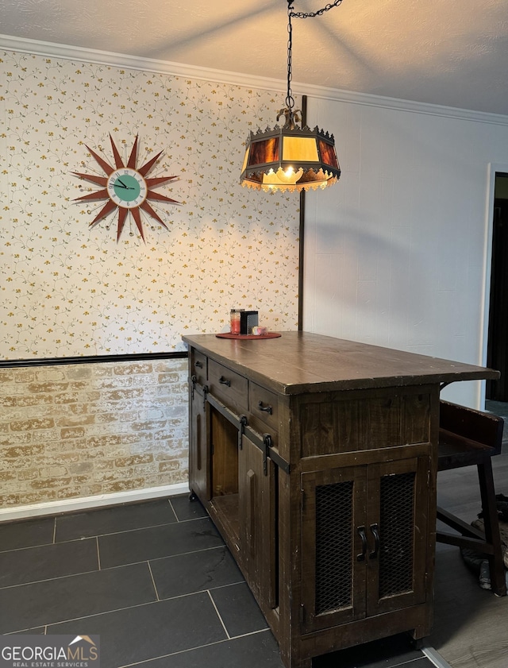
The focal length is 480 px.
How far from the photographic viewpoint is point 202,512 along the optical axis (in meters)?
2.64

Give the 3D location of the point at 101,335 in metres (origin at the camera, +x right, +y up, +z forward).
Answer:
(-0.86, -0.01, 2.68)

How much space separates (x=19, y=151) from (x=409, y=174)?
244cm

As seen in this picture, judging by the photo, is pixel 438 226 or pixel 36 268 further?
pixel 438 226

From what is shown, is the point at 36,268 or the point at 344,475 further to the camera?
the point at 36,268

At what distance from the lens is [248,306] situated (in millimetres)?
2963

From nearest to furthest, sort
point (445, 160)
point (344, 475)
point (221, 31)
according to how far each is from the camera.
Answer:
point (344, 475), point (221, 31), point (445, 160)

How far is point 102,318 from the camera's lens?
267 cm

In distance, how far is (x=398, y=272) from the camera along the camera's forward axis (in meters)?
3.32

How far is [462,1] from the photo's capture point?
2.08 metres

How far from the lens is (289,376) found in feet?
4.80

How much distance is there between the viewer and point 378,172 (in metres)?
3.21

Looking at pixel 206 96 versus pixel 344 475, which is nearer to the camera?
pixel 344 475

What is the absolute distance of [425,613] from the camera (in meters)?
1.61

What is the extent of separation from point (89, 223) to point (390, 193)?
198 centimetres

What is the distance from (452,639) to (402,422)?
815 millimetres

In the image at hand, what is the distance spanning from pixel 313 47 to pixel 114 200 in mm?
1318

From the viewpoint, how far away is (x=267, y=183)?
2188 millimetres

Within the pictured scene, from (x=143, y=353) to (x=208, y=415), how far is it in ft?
2.13

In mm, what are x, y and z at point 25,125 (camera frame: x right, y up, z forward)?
(-1176, 1076, 2453)

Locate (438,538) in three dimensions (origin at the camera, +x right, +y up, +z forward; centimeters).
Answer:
(68, -75, 175)

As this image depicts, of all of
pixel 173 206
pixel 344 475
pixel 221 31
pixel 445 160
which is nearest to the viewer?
pixel 344 475

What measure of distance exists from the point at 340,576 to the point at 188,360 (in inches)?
60.8
